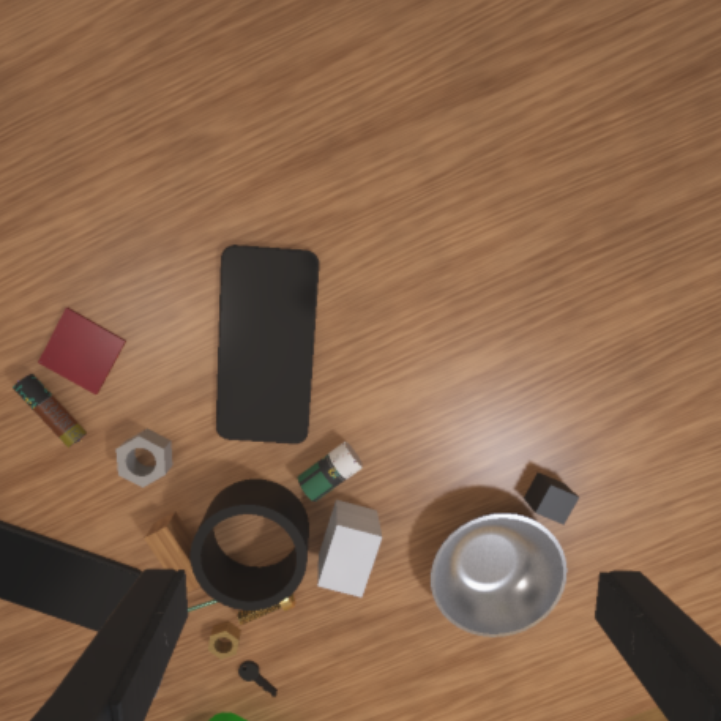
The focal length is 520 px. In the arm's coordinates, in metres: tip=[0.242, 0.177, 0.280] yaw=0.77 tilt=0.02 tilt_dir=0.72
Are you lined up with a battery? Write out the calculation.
Battery: at (330, 472)
Going straight down, the gripper lands at: (341, 335)
Gap right in the image ≈ -0.010 m
Gap up in the image ≈ -0.108 m
Image right, in the arm's axes = (cos(yaw), sin(yaw)) = (cos(0.77), sin(0.77)) = (0.718, 0.696)
Image up, in the arm's axes = (-sin(yaw), cos(yaw)) = (-0.696, 0.718)
Move = gap right · image right + gap up · image up = -0.010 · (0.718, 0.696) + (-0.108) · (-0.696, 0.718) = (0.068, -0.085) m
Goal = tip + move = (0.242, 0.177) + (0.068, -0.085) = (0.310, 0.092) m
Length of the move = √(0.068² + (-0.085)²) = 0.109 m
Lined up (within 0.02 m)? 0.109 ≥ 0.02, so no
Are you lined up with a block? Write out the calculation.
Block: at (349, 548)
Going straight down, the gripper lands at: (341, 335)
Gap right in the image ≈ 0.005 m
Gap up in the image ≈ -0.164 m
Image right, in the arm's axes = (cos(yaw), sin(yaw)) = (cos(0.77), sin(0.77)) = (0.718, 0.696)
Image up, in the arm's axes = (-sin(yaw), cos(yaw)) = (-0.696, 0.718)
Move = gap right · image right + gap up · image up = 0.005 · (0.718, 0.696) + (-0.164) · (-0.696, 0.718) = (0.118, -0.114) m
Goal = tip + move = (0.242, 0.177) + (0.118, -0.114) = (0.360, 0.063) m
Length of the move = √(0.118² + (-0.114)²) = 0.164 m
Lined up (within 0.02 m)? 0.164 ≥ 0.02, so no
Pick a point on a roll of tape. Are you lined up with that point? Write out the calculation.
Roll of tape: at (245, 578)
Going straight down, the gripper lands at: (341, 335)
Gap right in the image ≈ -0.084 m
Gap up in the image ≈ -0.207 m
Image right, in the arm's axes = (cos(yaw), sin(yaw)) = (cos(0.77), sin(0.77)) = (0.718, 0.696)
Image up, in the arm's axes = (-sin(yaw), cos(yaw)) = (-0.696, 0.718)
Move = gap right · image right + gap up · image up = -0.084 · (0.718, 0.696) + (-0.207) · (-0.696, 0.718) = (0.084, -0.207) m
Goal = tip + move = (0.242, 0.177) + (0.084, -0.207) = (0.326, -0.030) m
Length of the move = √(0.084² + (-0.207)²) = 0.223 m
Lined up (within 0.02 m)? 0.223 ≥ 0.02, so no
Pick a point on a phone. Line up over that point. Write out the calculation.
Phone: at (265, 343)
Going straight down, the gripper lands at: (341, 335)
Gap right in the image ≈ -0.061 m
Gap up in the image ≈ -0.004 m
Image right, in the arm's axes = (cos(yaw), sin(yaw)) = (cos(0.77), sin(0.77)) = (0.718, 0.696)
Image up, in the arm's axes = (-sin(yaw), cos(yaw)) = (-0.696, 0.718)
Move = gap right · image right + gap up · image up = -0.061 · (0.718, 0.696) + (-0.004) · (-0.696, 0.718) = (-0.041, -0.045) m
Goal = tip + move = (0.242, 0.177) + (-0.041, -0.045) = (0.201, 0.132) m
Length of the move = √((-0.041)² + (-0.045)²) = 0.061 m
Lined up to begin with (within 0.02 m)? 0.061 ≥ 0.02, so no
